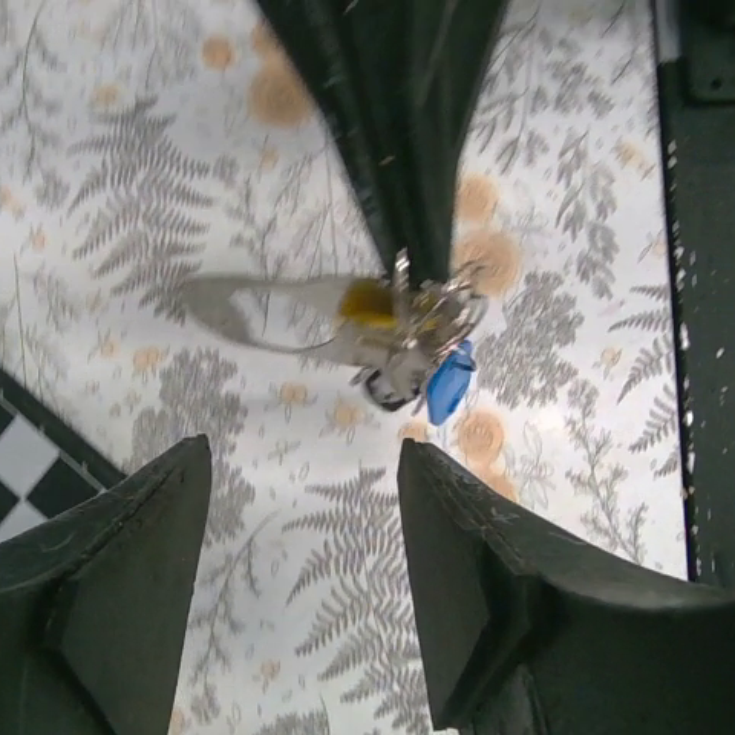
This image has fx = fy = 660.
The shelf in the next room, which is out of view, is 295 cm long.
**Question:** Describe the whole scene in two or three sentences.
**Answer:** A dark gripper is holding a bunch of small metallic items, with yellow and blue pieces and a long translucent strip, above a pale surface printed with grey ferns and orange flowers. Two more dark, pointed fingers reach in from the bottom of the view. Part of a black-and-white checkered pattern shows at the left, and a dark area runs down the right side.

**Question:** In the direction the fingers point, how far is the yellow tag at (x=365, y=302) ahead of the jaws?
**Answer:** 5 cm

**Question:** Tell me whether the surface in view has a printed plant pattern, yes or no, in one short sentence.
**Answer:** Yes, the surface is printed with plants.

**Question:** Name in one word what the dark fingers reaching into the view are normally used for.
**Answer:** Gripping

**Question:** Compared with the jaws, is the yellow tag at (x=365, y=302) on the left or the right?
**Answer:** right

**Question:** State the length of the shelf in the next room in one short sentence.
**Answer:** The shelf in the next room is 295 cm long.

